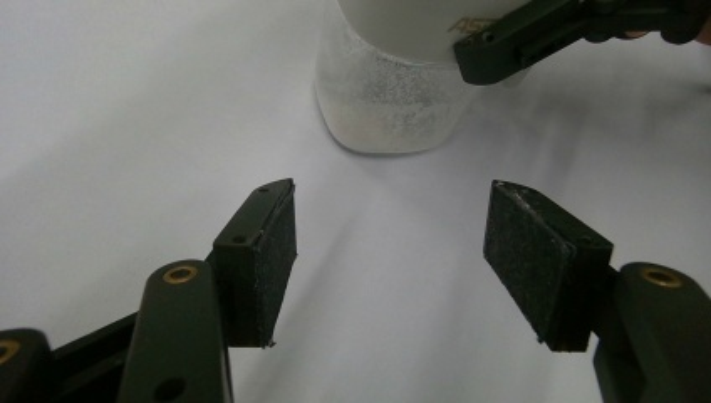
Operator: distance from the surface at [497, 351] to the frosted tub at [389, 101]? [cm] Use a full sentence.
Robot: The direct distance between the surface at [497, 351] and the frosted tub at [389, 101] works out to 12.8 cm.
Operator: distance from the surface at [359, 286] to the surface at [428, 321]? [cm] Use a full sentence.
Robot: The direct distance between the surface at [359, 286] and the surface at [428, 321] works out to 3.5 cm.
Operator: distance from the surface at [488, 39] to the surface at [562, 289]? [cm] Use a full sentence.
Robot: The direct distance between the surface at [488, 39] and the surface at [562, 289] works out to 11.6 cm.
